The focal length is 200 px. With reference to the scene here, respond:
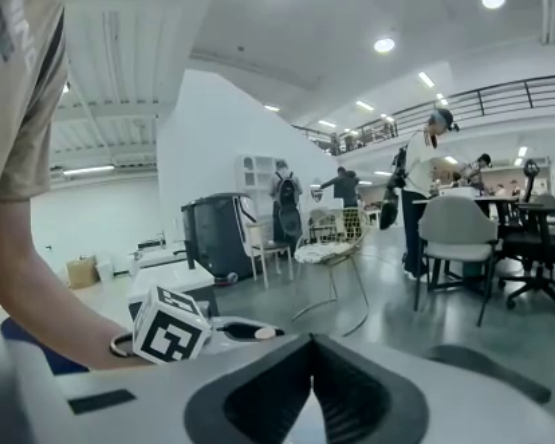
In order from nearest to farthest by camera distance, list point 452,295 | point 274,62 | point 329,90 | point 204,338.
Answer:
point 204,338, point 452,295, point 274,62, point 329,90

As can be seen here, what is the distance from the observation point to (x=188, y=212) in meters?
2.63

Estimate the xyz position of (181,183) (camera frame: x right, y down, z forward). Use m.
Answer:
(-1.216, -0.492, 2.510)

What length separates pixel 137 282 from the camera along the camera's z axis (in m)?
1.04

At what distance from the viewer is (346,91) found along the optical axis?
20.298 ft

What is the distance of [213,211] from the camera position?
7.312 feet

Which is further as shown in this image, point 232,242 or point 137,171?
point 137,171

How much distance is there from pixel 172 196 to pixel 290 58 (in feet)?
18.11

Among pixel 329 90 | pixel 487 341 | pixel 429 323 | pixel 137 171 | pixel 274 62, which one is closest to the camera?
pixel 487 341

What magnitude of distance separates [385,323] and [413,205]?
1029mm

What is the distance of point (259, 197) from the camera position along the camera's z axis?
3.66 metres

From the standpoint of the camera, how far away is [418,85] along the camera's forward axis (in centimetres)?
508.6

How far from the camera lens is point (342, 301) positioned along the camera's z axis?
4.964 ft

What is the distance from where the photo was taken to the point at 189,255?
119.2cm

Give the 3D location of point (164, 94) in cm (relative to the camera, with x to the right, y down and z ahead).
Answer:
(-138.8, -150.0, 212.9)

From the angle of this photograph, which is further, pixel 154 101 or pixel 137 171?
pixel 137 171

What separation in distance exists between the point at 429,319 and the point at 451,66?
6816 mm

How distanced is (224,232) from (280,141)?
254.0 centimetres

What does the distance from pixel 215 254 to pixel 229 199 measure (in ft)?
2.11

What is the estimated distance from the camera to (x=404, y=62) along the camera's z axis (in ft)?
14.49

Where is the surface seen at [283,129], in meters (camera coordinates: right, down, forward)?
(0.084, -1.929, 4.063)

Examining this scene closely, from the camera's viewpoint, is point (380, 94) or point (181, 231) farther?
point (380, 94)

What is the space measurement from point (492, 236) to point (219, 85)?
4344mm
